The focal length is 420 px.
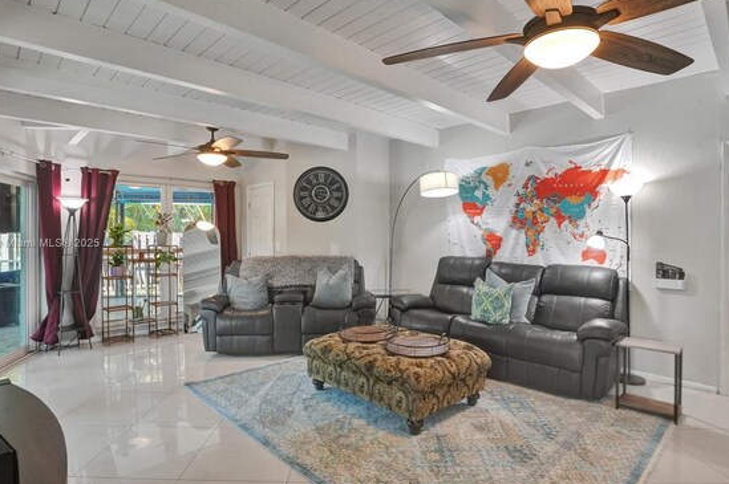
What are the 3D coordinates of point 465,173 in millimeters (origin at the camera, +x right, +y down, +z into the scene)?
(1208, -828, 5047)

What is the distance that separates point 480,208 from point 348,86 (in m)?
2.10

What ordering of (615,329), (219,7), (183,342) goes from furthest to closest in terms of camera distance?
1. (183,342)
2. (615,329)
3. (219,7)

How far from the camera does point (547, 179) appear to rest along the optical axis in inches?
171

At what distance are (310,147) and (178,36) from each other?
10.0 feet

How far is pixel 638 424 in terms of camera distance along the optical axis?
2.83m

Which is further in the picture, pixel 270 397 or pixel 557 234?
pixel 557 234

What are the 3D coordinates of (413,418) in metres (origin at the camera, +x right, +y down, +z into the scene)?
(0.31, 1.11, 2.62)

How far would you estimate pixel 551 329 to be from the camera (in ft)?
12.2

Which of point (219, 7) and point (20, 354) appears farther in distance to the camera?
point (20, 354)

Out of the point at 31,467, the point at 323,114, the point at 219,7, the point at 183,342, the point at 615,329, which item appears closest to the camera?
the point at 31,467

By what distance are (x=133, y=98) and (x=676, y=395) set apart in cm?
478

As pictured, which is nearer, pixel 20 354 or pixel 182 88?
pixel 182 88

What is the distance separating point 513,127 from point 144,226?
4.96 m

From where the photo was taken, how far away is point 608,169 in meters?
3.97

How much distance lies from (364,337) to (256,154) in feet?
7.91

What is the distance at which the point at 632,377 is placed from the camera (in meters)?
3.70

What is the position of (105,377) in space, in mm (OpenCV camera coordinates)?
(-2396, 1253, 3795)

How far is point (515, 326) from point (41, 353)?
5042 millimetres

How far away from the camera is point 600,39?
196 centimetres

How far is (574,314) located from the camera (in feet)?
12.4

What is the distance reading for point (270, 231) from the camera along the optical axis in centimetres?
612

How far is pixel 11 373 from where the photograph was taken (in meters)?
3.91
